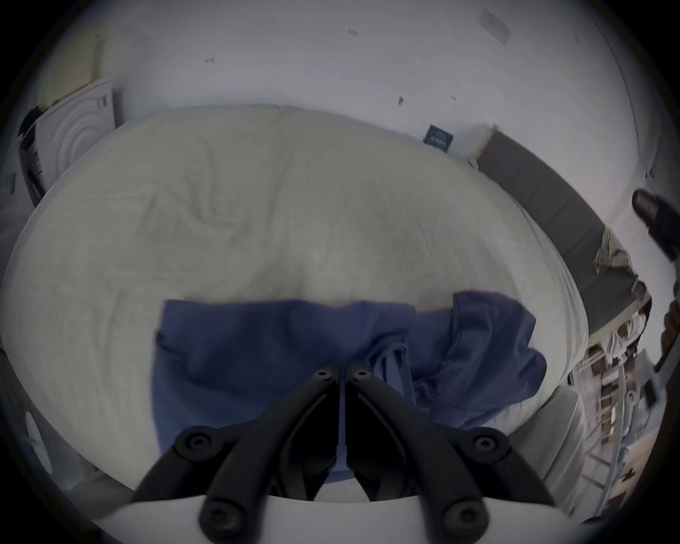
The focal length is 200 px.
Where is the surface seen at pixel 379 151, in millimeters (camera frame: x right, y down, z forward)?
(113, -356, 515)

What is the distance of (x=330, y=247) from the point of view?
24.4 cm

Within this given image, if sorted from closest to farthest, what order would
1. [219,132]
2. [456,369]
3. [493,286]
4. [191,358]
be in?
[191,358]
[456,369]
[493,286]
[219,132]

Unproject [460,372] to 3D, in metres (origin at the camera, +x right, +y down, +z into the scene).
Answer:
(0.111, 0.092, 0.150)

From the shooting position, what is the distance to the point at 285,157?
34.6 centimetres

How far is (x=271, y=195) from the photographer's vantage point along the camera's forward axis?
0.269m

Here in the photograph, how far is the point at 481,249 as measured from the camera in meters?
0.357

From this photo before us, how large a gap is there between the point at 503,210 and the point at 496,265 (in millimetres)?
402

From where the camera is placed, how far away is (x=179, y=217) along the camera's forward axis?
0.203m

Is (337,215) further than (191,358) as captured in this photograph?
Yes

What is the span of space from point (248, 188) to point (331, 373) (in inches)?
11.00

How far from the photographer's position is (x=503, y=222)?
0.490 metres

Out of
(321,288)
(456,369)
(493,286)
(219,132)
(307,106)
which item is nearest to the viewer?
(456,369)

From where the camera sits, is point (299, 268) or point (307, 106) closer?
point (299, 268)

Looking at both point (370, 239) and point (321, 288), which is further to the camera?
point (370, 239)

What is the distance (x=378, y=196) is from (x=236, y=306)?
0.298 metres

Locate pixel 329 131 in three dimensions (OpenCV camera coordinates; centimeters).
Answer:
(-3.2, -43.6, 52.5)

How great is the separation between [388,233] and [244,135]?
41.8 cm

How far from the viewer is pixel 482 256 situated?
34.2 centimetres

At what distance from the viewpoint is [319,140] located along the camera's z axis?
45.1 centimetres

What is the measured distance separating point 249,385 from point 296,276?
0.116m

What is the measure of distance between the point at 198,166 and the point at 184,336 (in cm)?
30.8

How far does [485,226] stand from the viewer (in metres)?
0.424
